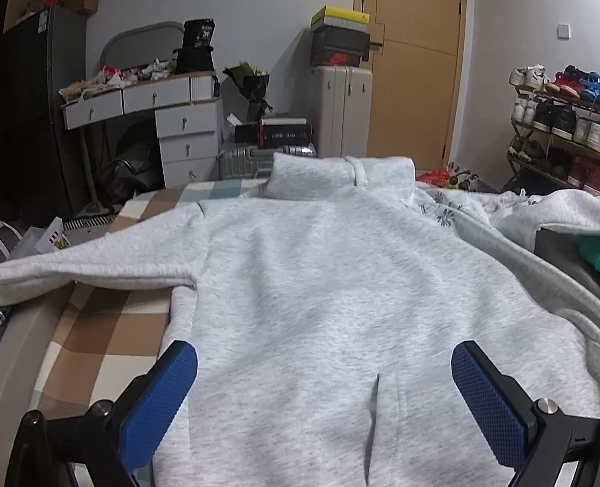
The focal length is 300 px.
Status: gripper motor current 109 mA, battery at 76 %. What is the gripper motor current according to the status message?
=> The gripper motor current is 109 mA.
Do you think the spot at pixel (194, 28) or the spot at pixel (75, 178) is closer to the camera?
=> The spot at pixel (194, 28)
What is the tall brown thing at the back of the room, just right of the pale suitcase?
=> It is a door.
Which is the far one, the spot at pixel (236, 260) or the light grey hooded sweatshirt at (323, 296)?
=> The spot at pixel (236, 260)
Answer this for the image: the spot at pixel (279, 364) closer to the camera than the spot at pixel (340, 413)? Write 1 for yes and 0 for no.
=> 0
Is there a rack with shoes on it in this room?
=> Yes, there is a rack holding several pairs of shoes.
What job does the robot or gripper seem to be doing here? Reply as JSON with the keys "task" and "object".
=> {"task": "folding or laying out clothing", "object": "light grey long-sleeved top"}
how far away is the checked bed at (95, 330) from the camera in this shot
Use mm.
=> 245mm
